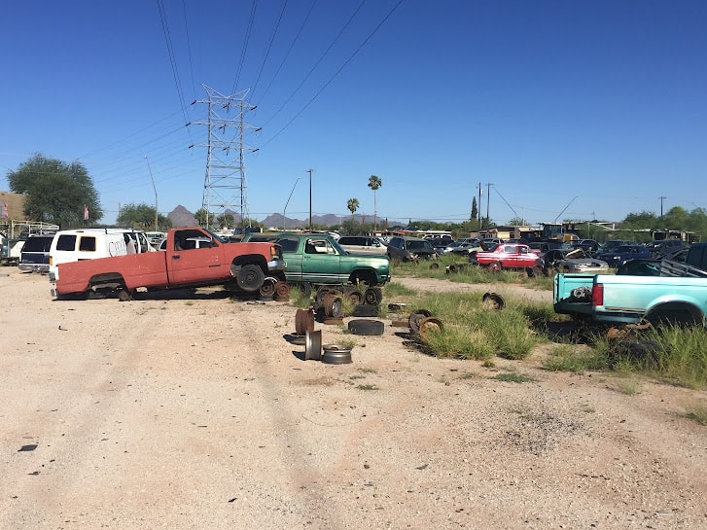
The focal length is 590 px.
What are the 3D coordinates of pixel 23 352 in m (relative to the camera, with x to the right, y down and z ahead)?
(-5.46, 1.45, 9.70)

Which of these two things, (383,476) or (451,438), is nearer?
(383,476)

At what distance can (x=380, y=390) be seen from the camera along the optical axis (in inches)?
295

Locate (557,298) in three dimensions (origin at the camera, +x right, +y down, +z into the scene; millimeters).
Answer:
(3640, 589, 10479)

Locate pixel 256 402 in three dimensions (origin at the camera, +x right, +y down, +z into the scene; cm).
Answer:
(-116, 164, 701)

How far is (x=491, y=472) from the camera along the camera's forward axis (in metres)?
4.95

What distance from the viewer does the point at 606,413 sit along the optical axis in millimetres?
6456

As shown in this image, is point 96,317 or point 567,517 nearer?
point 567,517

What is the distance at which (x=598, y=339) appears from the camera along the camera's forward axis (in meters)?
9.46

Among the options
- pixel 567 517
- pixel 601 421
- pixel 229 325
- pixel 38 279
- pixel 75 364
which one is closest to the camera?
pixel 567 517

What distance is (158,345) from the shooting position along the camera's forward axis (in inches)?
404

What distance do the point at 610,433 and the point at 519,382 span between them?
2.06m

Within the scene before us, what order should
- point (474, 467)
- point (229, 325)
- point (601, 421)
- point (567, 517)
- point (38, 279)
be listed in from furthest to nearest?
1. point (38, 279)
2. point (229, 325)
3. point (601, 421)
4. point (474, 467)
5. point (567, 517)

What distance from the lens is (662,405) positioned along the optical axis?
682 cm

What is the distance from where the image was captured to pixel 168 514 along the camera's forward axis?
4.20 m

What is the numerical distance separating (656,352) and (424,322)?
373 cm

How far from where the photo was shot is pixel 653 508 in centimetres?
427

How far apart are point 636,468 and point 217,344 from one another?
722 centimetres

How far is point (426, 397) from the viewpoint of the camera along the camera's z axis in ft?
23.5

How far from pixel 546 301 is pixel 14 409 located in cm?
1271

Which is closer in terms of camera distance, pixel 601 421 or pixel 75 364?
pixel 601 421

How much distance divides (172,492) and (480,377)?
4822 millimetres

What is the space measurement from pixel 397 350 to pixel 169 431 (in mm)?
4879
